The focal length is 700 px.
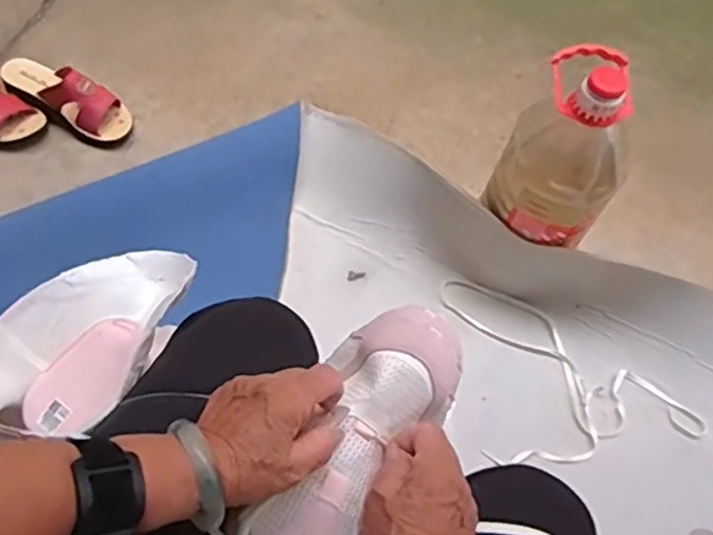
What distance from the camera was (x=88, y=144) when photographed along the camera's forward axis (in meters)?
1.067

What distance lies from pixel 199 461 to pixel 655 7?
143.2cm

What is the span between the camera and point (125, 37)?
1204mm

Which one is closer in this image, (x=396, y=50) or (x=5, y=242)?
(x=5, y=242)

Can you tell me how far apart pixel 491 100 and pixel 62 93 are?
708 millimetres

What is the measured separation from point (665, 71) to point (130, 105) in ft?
3.210

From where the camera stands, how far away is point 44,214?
3.091 feet

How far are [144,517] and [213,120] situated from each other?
0.875 metres

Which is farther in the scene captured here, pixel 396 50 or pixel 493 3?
pixel 493 3

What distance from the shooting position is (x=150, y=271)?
635 mm

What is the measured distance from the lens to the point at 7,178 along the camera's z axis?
101.2 cm

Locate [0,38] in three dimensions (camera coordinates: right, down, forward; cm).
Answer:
(-61.3, -39.5, 116.0)

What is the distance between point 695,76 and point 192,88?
0.946 metres

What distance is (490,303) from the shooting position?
1.020 m

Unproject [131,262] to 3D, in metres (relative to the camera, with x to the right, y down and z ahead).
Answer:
(-0.209, -0.005, 0.632)

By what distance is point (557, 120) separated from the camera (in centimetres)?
82.8

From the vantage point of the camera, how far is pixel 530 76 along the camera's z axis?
4.162 ft

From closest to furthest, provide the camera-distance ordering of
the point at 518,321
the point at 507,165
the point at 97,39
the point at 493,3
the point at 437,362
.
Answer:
the point at 437,362 → the point at 507,165 → the point at 518,321 → the point at 97,39 → the point at 493,3

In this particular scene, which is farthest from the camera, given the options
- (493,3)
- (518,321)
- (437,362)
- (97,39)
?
(493,3)

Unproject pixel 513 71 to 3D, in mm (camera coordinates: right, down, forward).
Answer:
(281, -353, 1274)

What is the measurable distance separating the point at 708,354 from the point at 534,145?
41.8 centimetres

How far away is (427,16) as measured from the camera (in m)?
1.347

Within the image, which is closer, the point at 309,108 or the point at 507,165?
the point at 507,165
